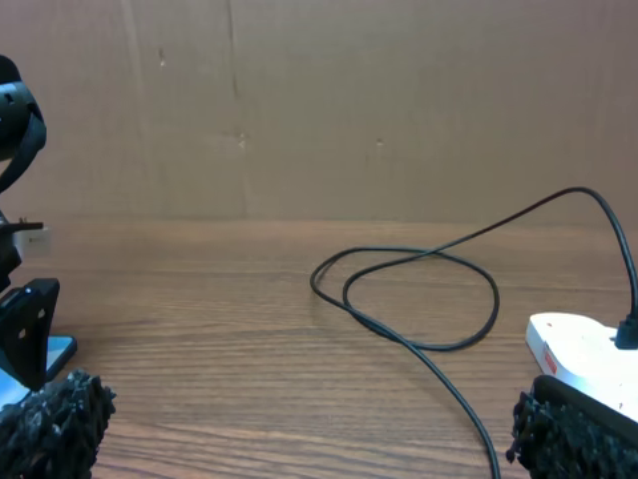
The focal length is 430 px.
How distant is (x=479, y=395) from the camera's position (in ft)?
1.07

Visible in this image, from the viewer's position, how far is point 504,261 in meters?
0.51

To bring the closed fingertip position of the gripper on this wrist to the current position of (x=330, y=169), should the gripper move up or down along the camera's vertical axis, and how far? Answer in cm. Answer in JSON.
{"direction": "up", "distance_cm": 13.2}

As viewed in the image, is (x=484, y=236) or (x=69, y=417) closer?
(x=69, y=417)

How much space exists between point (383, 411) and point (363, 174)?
1.179 feet

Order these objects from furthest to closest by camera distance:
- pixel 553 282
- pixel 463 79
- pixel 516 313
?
pixel 463 79, pixel 553 282, pixel 516 313

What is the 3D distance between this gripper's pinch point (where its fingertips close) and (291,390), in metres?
0.26

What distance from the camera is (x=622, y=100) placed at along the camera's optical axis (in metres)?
0.52

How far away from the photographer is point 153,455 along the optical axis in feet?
0.94

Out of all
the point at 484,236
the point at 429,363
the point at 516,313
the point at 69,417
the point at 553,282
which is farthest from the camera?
the point at 484,236

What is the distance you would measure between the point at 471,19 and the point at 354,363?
0.42 metres

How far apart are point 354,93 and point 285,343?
0.34 metres

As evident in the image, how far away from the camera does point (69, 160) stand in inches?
25.21

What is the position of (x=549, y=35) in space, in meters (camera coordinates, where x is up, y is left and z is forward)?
(0.241, -0.273, 0.504)

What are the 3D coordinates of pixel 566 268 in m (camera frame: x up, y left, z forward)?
(-0.033, -0.287, 0.496)

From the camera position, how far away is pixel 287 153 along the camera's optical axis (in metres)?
0.60

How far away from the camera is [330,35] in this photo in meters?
0.53

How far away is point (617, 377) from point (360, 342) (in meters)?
0.19

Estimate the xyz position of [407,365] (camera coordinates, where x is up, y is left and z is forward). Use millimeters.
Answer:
(-105, -74, 359)

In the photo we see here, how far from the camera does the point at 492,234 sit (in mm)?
576

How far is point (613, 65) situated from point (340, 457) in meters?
0.54

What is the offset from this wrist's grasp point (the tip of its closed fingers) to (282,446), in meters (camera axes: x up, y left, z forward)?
(-0.106, 0.025, 0.197)

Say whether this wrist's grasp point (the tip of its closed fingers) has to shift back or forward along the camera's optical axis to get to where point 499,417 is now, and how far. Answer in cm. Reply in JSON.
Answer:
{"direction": "forward", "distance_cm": 21.4}

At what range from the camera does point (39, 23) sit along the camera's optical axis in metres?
0.56

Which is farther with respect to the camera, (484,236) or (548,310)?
(484,236)

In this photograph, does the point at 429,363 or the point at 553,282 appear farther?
the point at 553,282

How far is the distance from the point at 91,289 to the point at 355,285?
0.962ft
